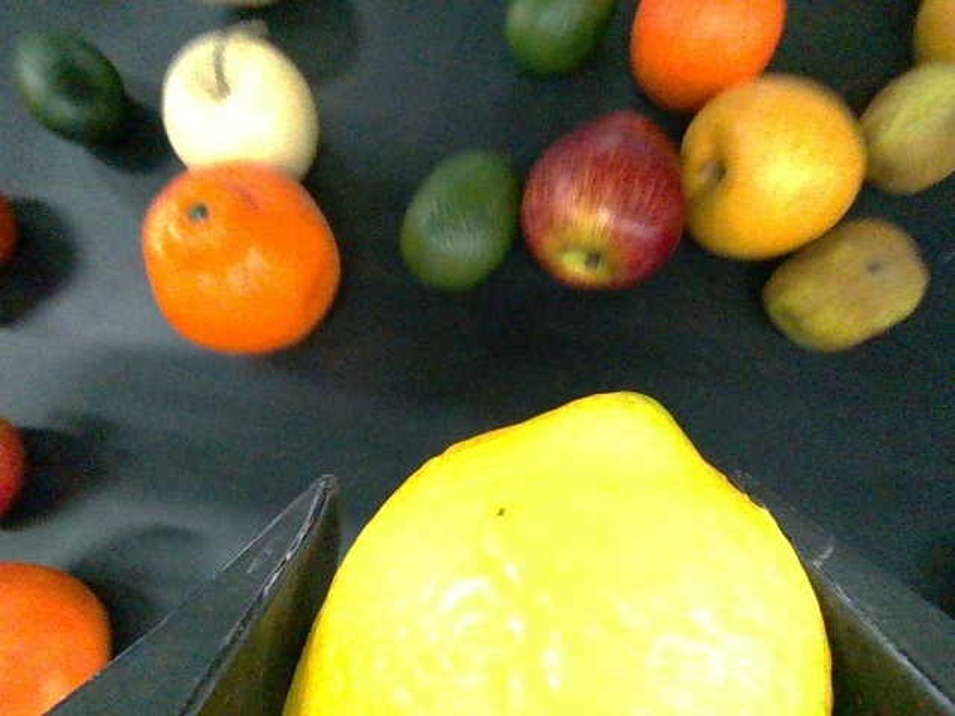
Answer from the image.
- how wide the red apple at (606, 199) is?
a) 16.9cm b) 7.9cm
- b) 7.9cm
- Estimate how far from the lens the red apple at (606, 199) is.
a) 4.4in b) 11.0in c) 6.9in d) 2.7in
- b) 11.0in
